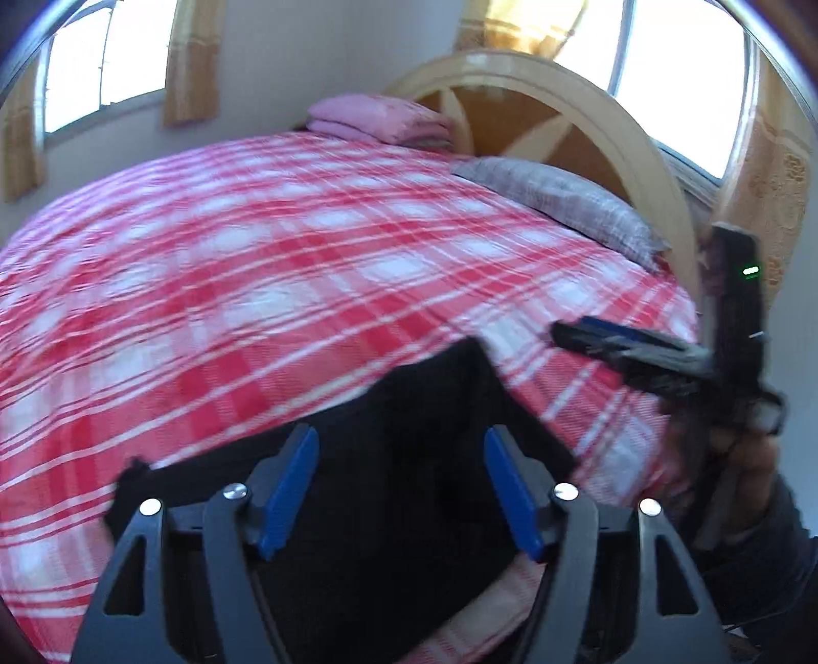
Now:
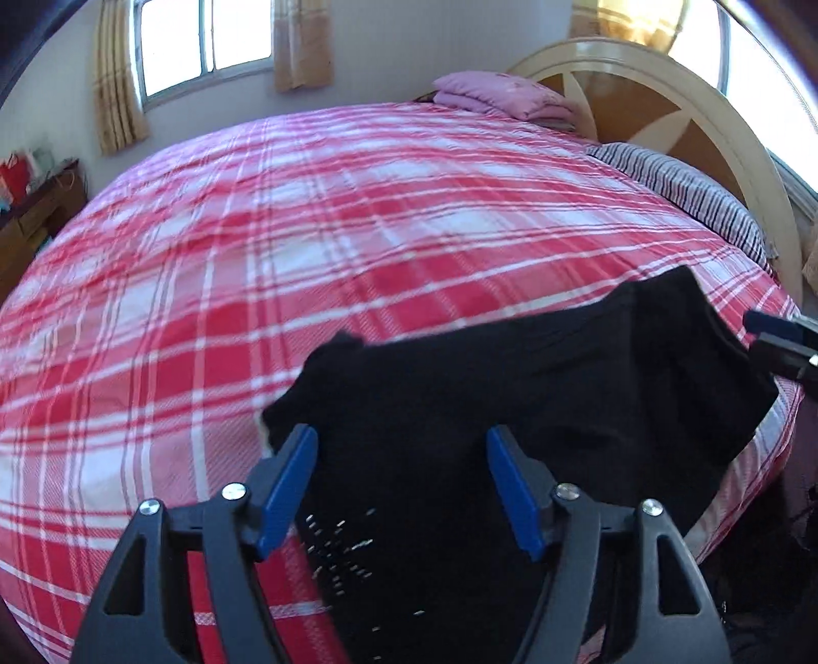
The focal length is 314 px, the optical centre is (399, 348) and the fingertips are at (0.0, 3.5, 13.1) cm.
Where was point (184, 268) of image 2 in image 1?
[55, 375]
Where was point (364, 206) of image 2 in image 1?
[184, 296]
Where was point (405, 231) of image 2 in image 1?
[209, 325]
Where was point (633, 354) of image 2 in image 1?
[389, 449]
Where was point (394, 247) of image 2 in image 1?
[195, 349]
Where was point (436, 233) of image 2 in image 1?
[234, 325]
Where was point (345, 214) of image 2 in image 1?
[167, 308]
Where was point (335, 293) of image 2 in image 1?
[149, 404]
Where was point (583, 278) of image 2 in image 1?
[375, 351]
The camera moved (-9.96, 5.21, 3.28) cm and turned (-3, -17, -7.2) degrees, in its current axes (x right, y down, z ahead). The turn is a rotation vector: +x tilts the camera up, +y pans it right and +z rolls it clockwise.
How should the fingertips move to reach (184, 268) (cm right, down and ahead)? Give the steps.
Match in image 1: (55, 375)
Lens distortion: too large to triangulate
Depth ~ 23.7 cm
Right of the camera ~ -20.1 cm
Down from the camera ~ -7.5 cm
From the fingertips = (right, down, depth) - fingertips = (-20.1, -7.5, 23.7) - (0.0, 3.5, 13.1) = (-20.1, -11.0, 10.6) cm
Is that point where the fingertips would close? no
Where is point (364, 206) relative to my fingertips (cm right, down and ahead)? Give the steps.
Match in image 1: (184, 296)
Lens distortion: large, but it mostly cancels out here
With the camera's turn undone = (184, 296) rotated by (3, 17, 7.2) degrees = (307, 269)
Disparity in y = 269 - 206 = 63 px
Pixels from centre = 269 - 348 = -79 px
Depth = (focal length * move down - pixels from centre * move ahead) / disparity = (314 * 5.21 - (-79) * 3.28) / 63 = (1635.94 - (-259.12)) / 63 = 1895.06 / 63 = 30.1 cm
Right of the camera ~ -3.6 cm
Down from the camera ~ -14.8 cm
From the fingertips = (right, down, depth) - fingertips = (-3.6, -14.8, 30.1) - (0.0, 3.5, 13.1) = (-3.6, -18.3, 17.0) cm
Is that point where the fingertips would close? no
